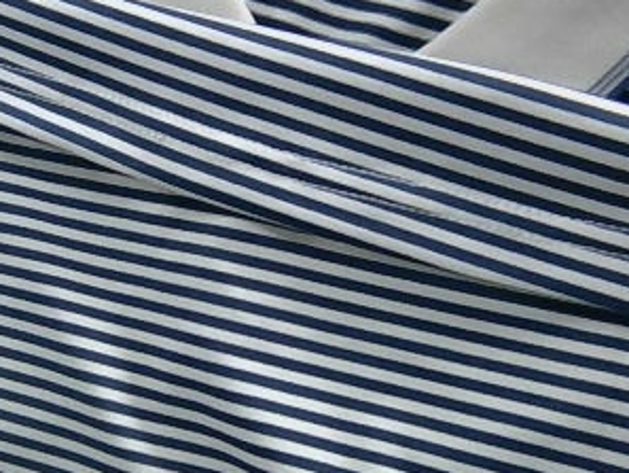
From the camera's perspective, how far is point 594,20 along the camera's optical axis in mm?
273

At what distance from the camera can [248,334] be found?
11.07 inches

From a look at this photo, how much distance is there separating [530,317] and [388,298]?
38 millimetres

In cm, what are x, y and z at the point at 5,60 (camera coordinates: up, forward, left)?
(5.5, 30.8, 9.7)

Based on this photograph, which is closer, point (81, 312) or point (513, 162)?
point (513, 162)

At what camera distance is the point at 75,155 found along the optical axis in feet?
0.983

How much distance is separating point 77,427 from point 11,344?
0.034 metres

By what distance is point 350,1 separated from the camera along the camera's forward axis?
0.299 m

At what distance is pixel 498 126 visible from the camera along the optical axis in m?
0.270

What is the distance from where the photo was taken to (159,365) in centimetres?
28.5

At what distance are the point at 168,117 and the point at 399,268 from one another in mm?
82

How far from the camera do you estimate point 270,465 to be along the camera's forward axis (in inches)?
10.73

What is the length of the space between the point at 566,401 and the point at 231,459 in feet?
0.306

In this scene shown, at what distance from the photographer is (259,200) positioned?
0.280 meters

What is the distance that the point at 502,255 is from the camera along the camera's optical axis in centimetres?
26.5

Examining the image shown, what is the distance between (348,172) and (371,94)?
0.88 inches

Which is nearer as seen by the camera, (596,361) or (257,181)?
(596,361)

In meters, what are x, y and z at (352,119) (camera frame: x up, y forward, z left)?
(0.032, 0.279, -0.010)

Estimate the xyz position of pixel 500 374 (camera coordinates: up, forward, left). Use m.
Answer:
(-0.037, 0.264, -0.050)

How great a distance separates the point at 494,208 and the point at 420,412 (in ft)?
0.191

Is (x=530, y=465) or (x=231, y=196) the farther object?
(x=231, y=196)
